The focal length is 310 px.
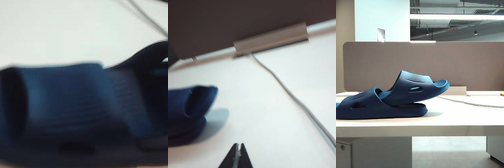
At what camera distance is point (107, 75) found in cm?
31.9

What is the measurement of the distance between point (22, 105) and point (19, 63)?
10.9cm

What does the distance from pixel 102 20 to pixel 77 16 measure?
0.169 feet

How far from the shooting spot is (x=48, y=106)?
0.924 ft

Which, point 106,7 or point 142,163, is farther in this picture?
point 106,7

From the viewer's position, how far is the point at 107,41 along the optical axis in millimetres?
526

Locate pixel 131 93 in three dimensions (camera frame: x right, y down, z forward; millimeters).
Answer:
(51, 10, 336)

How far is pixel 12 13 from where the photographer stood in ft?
1.57

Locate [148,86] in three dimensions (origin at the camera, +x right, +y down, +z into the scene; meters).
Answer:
(0.075, 0.003, 0.360)

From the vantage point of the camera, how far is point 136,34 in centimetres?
59.0

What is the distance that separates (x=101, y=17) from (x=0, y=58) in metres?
0.26

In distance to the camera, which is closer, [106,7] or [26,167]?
[26,167]

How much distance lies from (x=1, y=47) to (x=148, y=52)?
0.19m

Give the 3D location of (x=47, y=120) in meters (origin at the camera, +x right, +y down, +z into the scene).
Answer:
(-0.033, 0.033, 0.274)

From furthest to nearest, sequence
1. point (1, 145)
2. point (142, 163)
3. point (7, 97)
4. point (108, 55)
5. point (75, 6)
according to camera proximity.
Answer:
point (75, 6) > point (108, 55) > point (142, 163) > point (7, 97) > point (1, 145)

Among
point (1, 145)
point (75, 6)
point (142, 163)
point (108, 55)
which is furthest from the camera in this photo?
point (75, 6)

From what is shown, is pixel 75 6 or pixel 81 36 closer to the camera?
pixel 81 36

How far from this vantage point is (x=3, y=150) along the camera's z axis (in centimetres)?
27.2

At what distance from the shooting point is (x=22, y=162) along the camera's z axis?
27.9 centimetres

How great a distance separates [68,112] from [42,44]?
190 millimetres

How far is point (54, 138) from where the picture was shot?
274 mm

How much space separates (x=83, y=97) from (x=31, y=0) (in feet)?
0.99

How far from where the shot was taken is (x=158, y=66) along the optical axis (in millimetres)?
366
